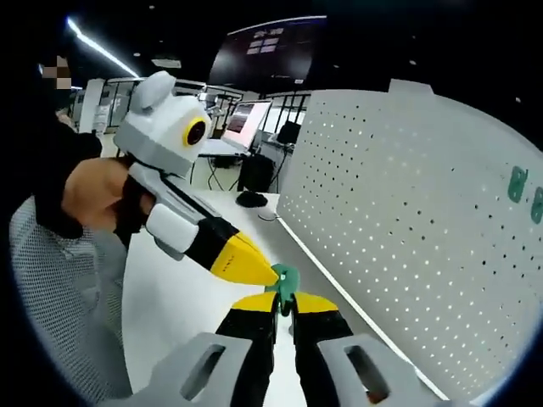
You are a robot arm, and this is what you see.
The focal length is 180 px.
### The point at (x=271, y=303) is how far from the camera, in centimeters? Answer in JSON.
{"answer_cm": 8.6}

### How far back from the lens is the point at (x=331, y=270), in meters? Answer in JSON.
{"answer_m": 0.335}

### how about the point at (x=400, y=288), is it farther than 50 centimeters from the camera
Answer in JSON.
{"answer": false}

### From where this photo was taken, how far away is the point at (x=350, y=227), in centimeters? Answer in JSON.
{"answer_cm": 30.2}

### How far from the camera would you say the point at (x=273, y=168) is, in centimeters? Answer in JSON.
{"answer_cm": 257.9}

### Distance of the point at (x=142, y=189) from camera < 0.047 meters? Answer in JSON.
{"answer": false}

